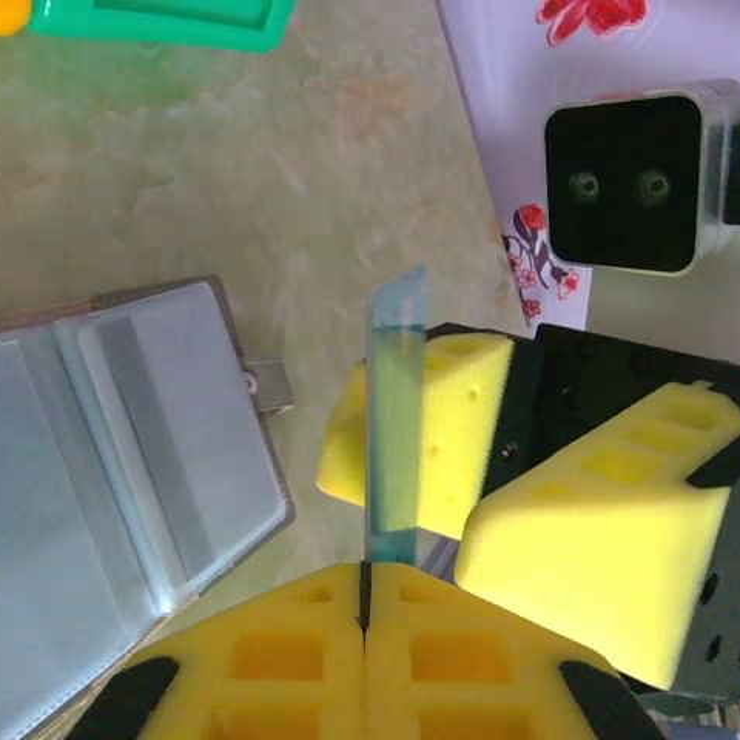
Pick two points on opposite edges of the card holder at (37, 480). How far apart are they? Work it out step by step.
Real size: about 10.8 cm
Edge pixels: (78, 307), (78, 700)
Apparent size = 700 - 307 = 393 px
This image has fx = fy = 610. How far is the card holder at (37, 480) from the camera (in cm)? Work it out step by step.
Depth = focal length * real size / apparent size = 610 * 10.8 / 393 = 16.8 cm
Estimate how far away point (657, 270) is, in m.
0.15
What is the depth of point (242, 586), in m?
0.22
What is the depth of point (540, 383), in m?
0.17
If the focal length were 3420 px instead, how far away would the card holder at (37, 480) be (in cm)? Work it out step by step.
Depth = focal length * real size / apparent size = 3420 * 10.8 / 393 = 94.0 cm
